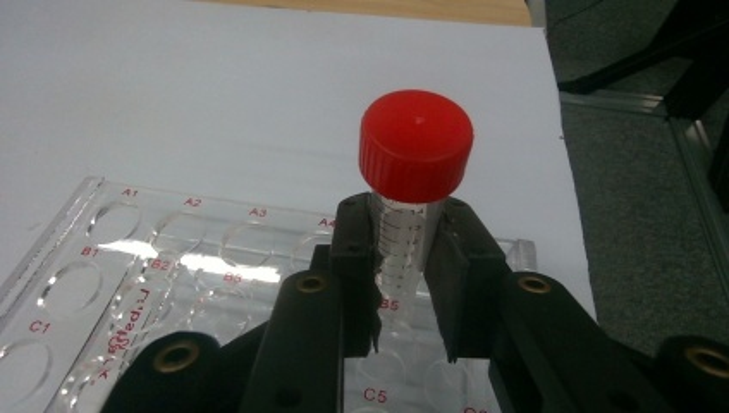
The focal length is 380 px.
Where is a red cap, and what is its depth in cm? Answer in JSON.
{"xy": [416, 133], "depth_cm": 5.6}
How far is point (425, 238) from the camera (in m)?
0.079
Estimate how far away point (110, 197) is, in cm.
12.9
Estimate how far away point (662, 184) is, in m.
0.987
